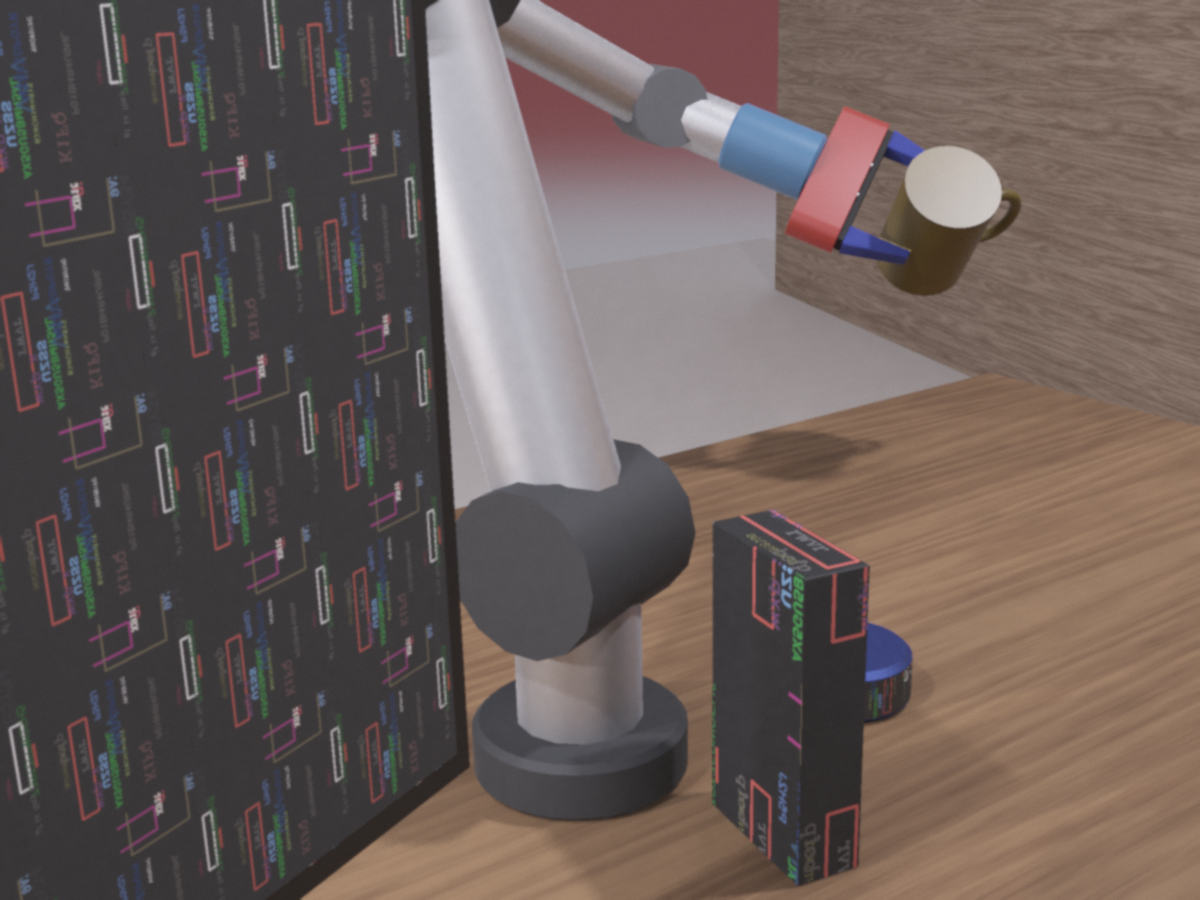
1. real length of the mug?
roughly 13.1 centimeters
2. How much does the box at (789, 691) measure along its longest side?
roughly 18.2 centimeters
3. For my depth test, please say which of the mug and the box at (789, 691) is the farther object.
the mug
